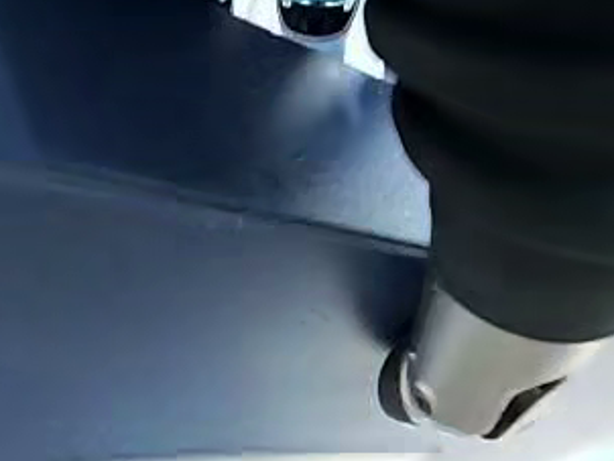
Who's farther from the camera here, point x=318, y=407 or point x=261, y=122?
Point x=318, y=407.
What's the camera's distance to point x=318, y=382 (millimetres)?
115 millimetres.
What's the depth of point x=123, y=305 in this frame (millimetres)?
82 millimetres.
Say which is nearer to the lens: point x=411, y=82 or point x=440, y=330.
Point x=411, y=82.
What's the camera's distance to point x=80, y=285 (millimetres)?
76 millimetres.
